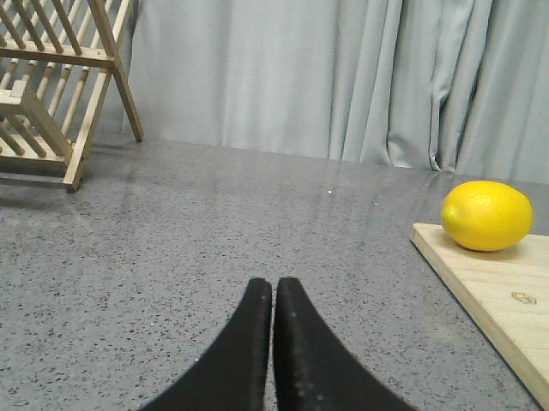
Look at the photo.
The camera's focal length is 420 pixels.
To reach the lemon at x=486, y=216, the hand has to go right.
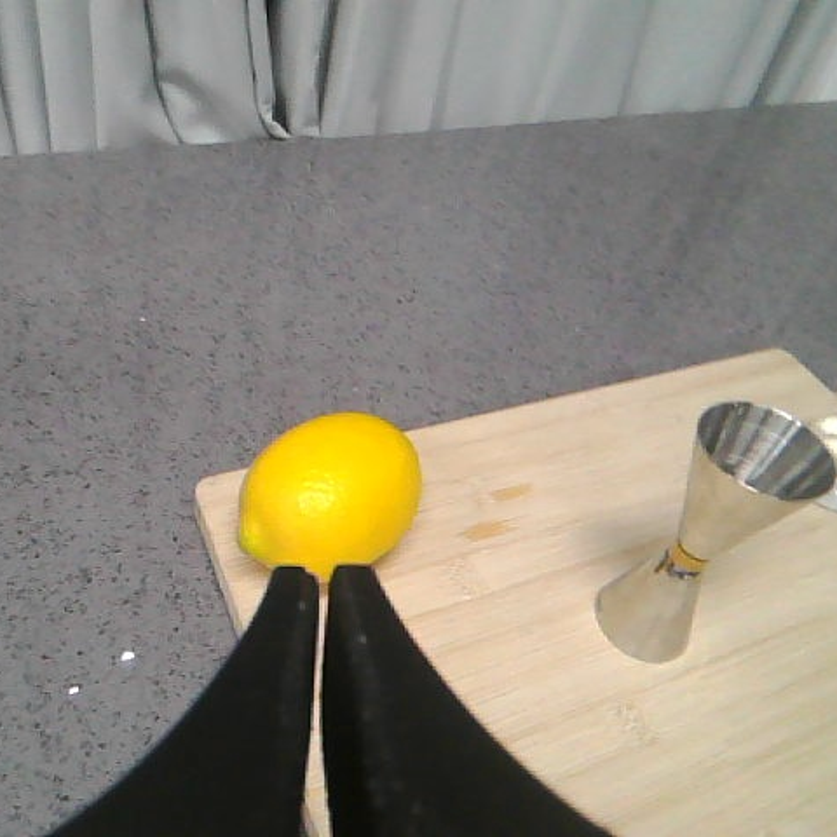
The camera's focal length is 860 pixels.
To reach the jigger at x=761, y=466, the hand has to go right.
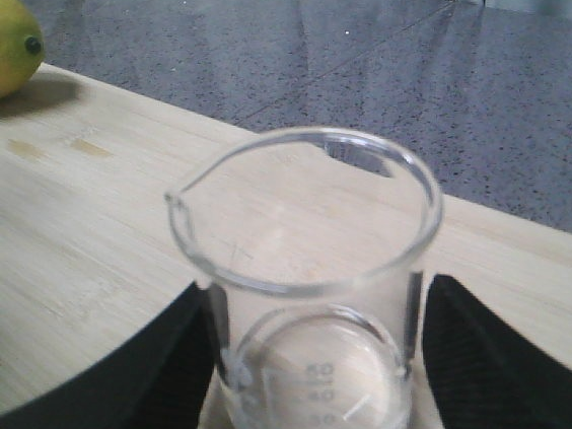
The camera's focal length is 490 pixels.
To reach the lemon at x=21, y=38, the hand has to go left.
